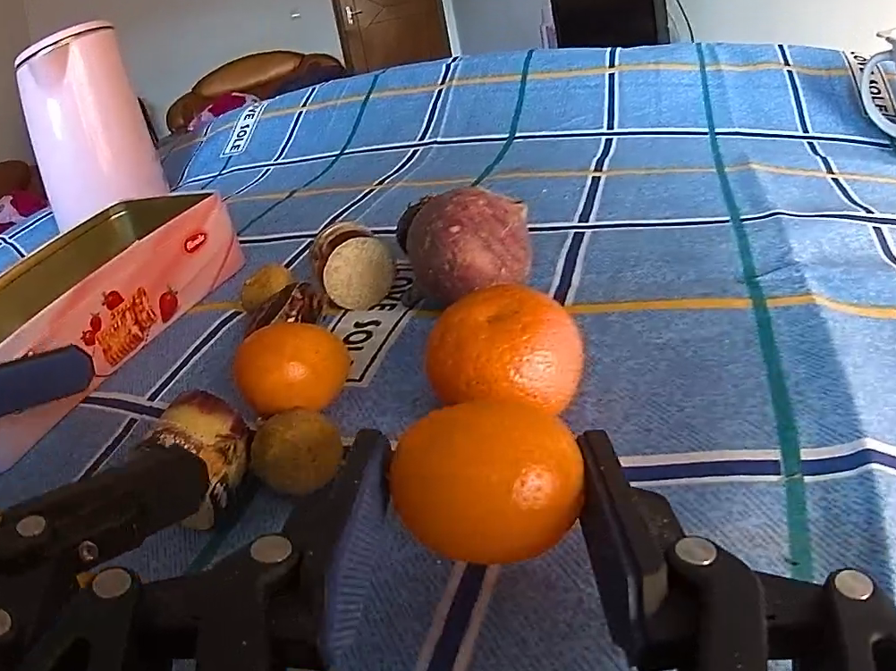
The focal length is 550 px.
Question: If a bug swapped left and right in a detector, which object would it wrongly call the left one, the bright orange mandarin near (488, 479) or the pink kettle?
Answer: the bright orange mandarin

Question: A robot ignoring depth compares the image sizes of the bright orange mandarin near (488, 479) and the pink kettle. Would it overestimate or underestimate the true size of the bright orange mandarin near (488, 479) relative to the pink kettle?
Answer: overestimate

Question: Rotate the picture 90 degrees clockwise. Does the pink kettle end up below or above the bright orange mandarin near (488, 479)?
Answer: above

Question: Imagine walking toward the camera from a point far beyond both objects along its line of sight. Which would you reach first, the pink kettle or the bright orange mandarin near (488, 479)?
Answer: the pink kettle

